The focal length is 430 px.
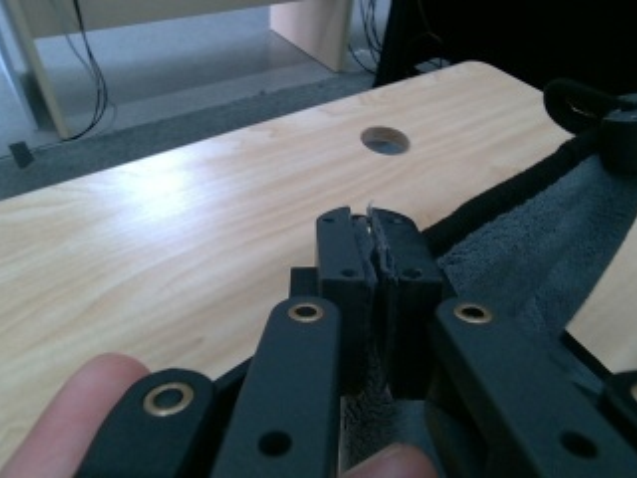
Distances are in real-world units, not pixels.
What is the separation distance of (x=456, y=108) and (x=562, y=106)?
303 millimetres

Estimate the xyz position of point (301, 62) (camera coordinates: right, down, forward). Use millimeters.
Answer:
(-75, -786, 1925)

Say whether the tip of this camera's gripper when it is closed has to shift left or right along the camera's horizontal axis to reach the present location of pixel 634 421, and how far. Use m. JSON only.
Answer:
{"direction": "right", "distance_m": 0.028}

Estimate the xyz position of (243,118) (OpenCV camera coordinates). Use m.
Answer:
(-0.275, -0.444, 1.594)

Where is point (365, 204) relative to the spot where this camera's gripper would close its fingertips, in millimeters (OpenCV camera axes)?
(29, -31, 249)

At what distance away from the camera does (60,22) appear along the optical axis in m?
1.21

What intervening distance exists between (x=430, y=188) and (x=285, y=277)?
165 mm

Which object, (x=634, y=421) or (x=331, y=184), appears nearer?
(x=634, y=421)

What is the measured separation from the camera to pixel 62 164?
1344 millimetres

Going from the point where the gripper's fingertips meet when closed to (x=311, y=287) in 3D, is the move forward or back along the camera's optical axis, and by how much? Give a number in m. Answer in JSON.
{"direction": "back", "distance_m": 0.021}

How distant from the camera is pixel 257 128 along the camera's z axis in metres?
0.42

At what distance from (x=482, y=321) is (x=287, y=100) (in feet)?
5.71

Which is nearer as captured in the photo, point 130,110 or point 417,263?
point 417,263

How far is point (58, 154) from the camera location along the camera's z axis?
1377mm

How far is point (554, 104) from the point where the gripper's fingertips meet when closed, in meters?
0.15

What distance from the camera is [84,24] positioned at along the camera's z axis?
123.7 centimetres

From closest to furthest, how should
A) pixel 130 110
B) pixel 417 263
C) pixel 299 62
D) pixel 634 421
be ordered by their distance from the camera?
1. pixel 634 421
2. pixel 417 263
3. pixel 130 110
4. pixel 299 62

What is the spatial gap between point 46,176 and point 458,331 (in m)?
1.51

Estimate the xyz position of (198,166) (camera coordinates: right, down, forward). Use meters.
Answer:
(-0.105, -0.063, 0.376)

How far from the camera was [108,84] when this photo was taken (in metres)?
1.67

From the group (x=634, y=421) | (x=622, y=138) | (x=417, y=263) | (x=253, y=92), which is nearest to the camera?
(x=634, y=421)

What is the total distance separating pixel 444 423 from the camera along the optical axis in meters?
0.07

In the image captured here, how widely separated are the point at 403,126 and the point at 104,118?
1391 millimetres

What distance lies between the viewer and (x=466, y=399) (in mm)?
61

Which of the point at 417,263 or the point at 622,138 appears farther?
the point at 622,138

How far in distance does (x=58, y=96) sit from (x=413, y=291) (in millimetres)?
1876

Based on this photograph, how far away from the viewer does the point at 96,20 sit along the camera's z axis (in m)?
1.25
